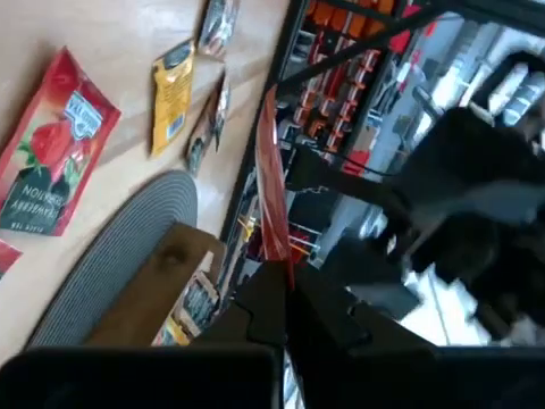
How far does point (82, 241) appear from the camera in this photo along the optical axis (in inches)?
8.78

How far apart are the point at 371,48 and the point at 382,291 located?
0.519 meters

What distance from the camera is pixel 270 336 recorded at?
0.061 meters

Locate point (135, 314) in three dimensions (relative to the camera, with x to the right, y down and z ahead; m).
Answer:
(-0.117, 0.094, 0.305)

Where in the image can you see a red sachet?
(270,181)

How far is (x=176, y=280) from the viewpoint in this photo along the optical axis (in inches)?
13.71

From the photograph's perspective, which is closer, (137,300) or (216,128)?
(137,300)

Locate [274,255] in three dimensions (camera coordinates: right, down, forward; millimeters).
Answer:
(0, 14, 101)

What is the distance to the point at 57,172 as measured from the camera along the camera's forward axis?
0.538 ft

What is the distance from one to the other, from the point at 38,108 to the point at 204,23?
0.175 m

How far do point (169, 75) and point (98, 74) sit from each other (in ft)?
0.256

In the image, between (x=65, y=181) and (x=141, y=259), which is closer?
(x=65, y=181)

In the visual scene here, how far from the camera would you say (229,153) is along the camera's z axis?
23.25 inches

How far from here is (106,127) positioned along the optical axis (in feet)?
0.636

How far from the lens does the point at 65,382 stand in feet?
0.112

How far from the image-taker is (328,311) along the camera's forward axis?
0.236ft

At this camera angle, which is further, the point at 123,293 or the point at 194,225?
the point at 194,225

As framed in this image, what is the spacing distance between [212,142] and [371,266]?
295 mm
